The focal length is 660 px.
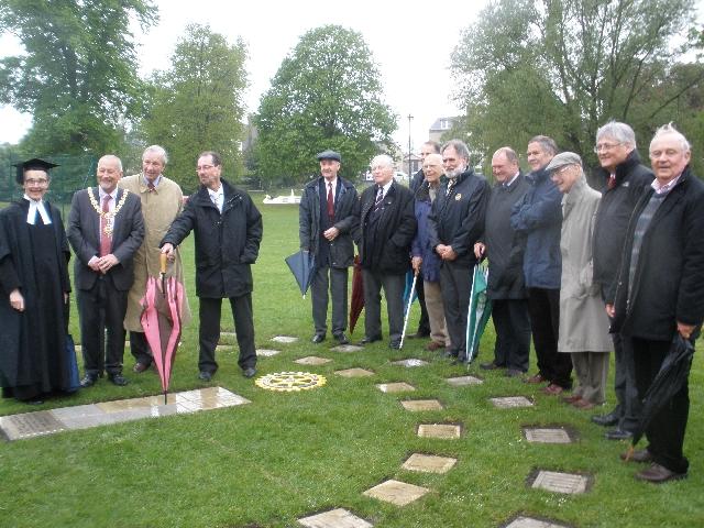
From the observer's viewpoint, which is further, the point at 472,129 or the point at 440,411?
the point at 472,129

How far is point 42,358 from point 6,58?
25931 mm

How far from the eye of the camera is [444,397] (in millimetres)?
5594

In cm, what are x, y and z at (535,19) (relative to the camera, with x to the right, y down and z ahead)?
(854, -1142, 3091)

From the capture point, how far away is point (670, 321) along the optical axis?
379cm

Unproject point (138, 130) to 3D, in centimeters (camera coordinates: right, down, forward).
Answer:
(-1382, -863, 4278)

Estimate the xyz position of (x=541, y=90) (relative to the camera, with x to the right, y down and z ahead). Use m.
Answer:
(8.07, -7.37, 28.17)

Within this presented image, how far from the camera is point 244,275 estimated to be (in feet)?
20.5

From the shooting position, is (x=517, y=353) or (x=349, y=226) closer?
(x=517, y=353)

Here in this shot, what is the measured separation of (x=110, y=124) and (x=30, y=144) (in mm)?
3497

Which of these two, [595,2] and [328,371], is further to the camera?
[595,2]

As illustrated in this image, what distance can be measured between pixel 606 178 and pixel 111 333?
14.6 ft

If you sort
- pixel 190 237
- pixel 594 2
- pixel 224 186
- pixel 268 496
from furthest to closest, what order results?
1. pixel 594 2
2. pixel 190 237
3. pixel 224 186
4. pixel 268 496

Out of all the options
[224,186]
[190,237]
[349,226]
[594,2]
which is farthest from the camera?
[594,2]

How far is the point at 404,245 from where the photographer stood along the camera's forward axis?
23.8 ft

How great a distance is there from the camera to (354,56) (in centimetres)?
4122

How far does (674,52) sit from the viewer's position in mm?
27984

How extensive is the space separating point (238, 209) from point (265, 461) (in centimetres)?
273

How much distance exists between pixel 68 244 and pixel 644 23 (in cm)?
2802

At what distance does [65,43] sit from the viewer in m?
26.6

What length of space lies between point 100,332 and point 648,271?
4.65 meters

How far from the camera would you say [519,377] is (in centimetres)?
615

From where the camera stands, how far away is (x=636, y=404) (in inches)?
173
